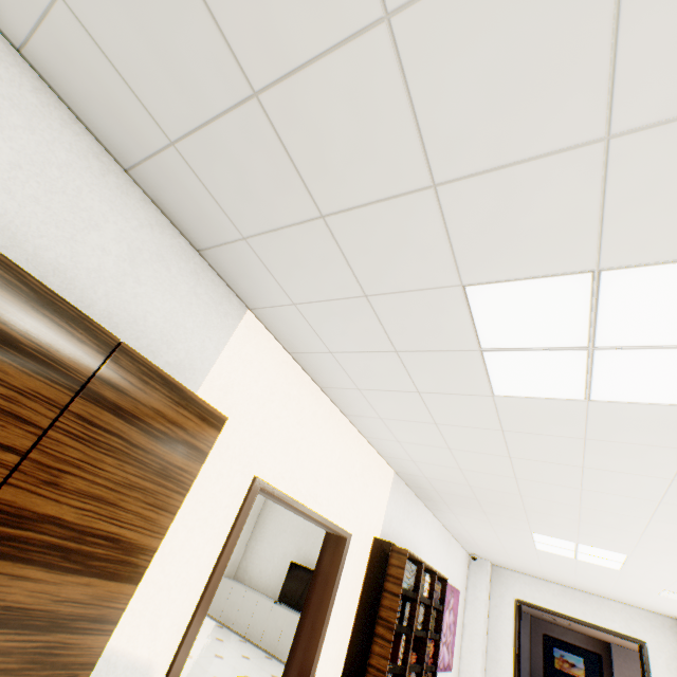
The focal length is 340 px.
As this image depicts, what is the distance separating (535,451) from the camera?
104 inches

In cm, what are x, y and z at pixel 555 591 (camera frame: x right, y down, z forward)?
(438, 510, 682)

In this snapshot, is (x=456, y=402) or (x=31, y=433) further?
(x=456, y=402)

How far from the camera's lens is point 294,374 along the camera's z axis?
2.70 meters

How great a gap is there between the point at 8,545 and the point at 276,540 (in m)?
9.44

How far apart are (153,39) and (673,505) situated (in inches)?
166

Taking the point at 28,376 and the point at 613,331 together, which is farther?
the point at 613,331

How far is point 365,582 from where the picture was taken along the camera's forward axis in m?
3.47

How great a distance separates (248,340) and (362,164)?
1419mm

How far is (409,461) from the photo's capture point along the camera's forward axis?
12.4 ft

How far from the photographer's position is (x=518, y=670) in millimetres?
6434

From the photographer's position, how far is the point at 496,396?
2.20 meters

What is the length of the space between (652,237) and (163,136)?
6.24 ft

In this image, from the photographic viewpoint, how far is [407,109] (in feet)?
3.52

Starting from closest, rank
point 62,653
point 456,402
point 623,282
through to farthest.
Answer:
point 62,653 < point 623,282 < point 456,402

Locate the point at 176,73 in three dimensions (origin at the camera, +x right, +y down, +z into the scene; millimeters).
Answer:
(-582, -950, 1214)

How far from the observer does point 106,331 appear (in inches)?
46.9

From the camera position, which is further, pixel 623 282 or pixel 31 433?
pixel 623 282

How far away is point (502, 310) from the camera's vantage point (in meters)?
1.61

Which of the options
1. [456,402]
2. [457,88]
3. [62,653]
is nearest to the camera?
[457,88]

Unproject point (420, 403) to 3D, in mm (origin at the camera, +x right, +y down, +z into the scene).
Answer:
(632, 502, 2611)

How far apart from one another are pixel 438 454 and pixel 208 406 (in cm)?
253

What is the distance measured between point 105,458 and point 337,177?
1.34 m
